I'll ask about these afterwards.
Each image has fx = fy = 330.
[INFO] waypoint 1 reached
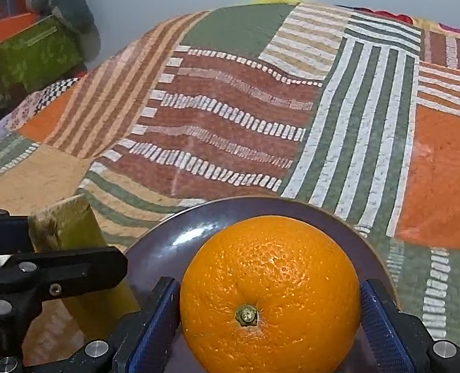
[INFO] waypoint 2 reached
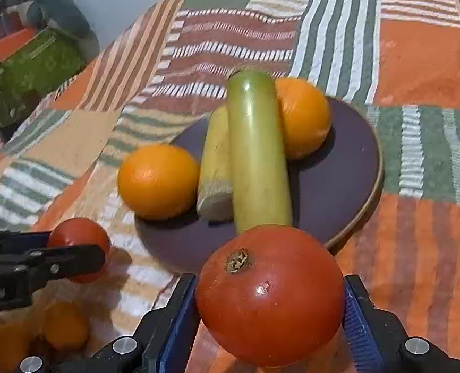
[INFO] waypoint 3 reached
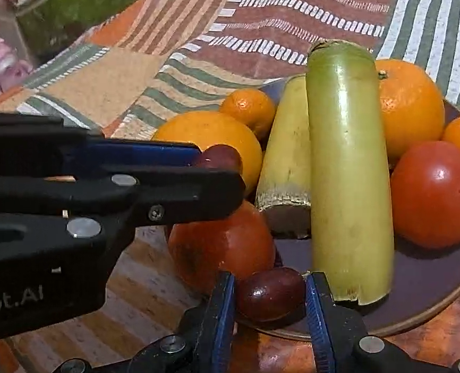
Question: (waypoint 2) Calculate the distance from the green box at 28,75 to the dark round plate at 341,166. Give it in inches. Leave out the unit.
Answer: 57

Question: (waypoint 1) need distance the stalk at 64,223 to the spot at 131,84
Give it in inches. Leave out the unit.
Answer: 12

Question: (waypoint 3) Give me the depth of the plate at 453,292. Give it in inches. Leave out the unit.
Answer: 4

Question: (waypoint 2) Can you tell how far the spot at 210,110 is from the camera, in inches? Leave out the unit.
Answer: 14

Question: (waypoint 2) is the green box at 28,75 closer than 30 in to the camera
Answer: no

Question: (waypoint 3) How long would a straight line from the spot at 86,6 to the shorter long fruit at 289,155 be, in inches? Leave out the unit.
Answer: 56

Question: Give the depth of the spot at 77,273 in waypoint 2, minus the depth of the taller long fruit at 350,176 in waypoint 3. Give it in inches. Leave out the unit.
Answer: 2

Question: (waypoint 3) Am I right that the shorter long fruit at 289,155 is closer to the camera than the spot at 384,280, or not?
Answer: no

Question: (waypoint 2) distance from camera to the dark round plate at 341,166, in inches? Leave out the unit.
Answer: 9

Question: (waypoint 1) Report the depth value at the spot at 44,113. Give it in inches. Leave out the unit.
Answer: 16

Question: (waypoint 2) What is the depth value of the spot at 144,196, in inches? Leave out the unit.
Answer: 9

